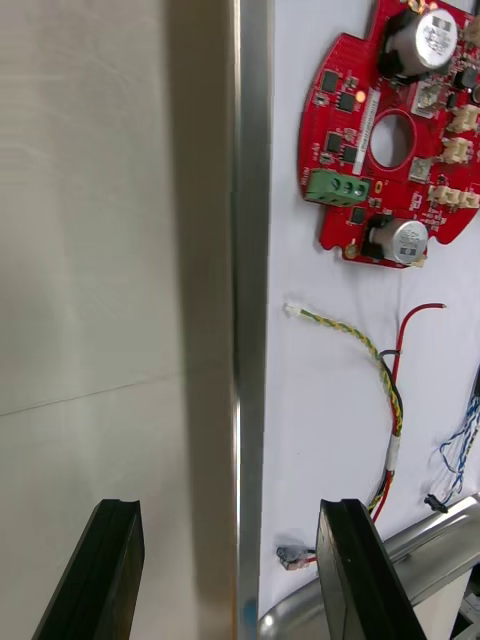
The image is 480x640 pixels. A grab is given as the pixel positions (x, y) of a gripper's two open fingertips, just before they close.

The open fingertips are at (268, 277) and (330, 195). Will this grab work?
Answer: No

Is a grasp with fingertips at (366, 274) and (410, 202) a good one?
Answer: Yes

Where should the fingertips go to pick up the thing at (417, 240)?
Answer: [[369, 280], [415, 211]]

